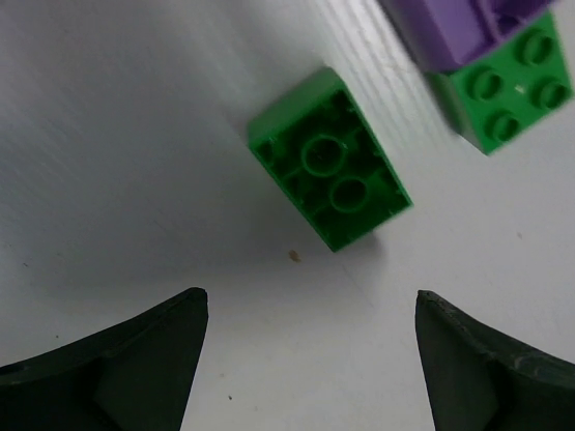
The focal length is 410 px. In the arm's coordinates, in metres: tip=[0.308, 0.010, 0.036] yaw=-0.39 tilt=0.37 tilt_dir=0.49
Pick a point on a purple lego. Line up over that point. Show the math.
Purple lego: pixel (448, 33)
Spot straight below the gripper: (297, 261)
Error right in the picture ≈ 0.039 m
Error up in the picture ≈ 0.085 m
Picture right, in the arm's axes = (cos(yaw), sin(yaw)) = (cos(-0.39), sin(-0.39)) = (0.925, -0.380)
Picture up, in the arm's axes = (-sin(yaw), cos(yaw)) = (0.380, 0.925)
Move = error right × picture right + error up × picture up = 0.039 × (0.925, -0.380) + 0.085 × (0.380, 0.925) = (0.068, 0.064) m
Target = tip + move = (0.308, 0.010) + (0.068, 0.064) = (0.376, 0.074) m
Distance to move = √(0.068² + 0.064²) = 0.093 m
Lined up before the move (within 0.02 m)? 0.093 ≥ 0.02, so no
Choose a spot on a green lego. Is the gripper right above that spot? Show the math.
Green lego: pixel (314, 140)
Spot straight below the gripper: (297, 261)
Error right in the picture ≈ 0.003 m
Error up in the picture ≈ 0.059 m
Picture right, in the arm's axes = (cos(yaw), sin(yaw)) = (cos(-0.39), sin(-0.39)) = (0.925, -0.380)
Picture up, in the arm's axes = (-sin(yaw), cos(yaw)) = (0.380, 0.925)
Move = error right × picture right + error up × picture up = 0.003 × (0.925, -0.380) + 0.059 × (0.380, 0.925) = (0.025, 0.053) m
Target = tip + move = (0.308, 0.010) + (0.025, 0.053) = (0.333, 0.063) m
Distance to move = √(0.025² + 0.053²) = 0.059 m
Lined up (within 0.02 m)? 0.059 ≥ 0.02, so no
